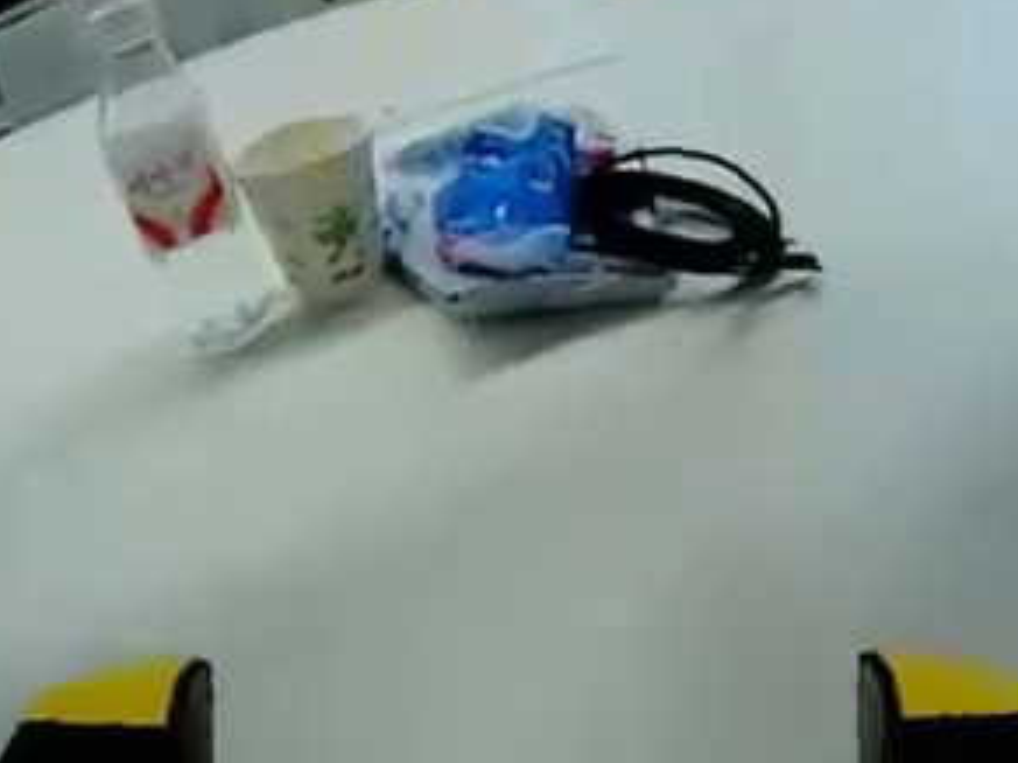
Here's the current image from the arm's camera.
If I want a cropped picture showing the blue packet at (x=498, y=197) without the paper cup, should I cut from the left or right side?
Left

With the camera turning leftward, would whatever is at the centre of the current view leave the shot earlier or later than the paper cup?
Earlier

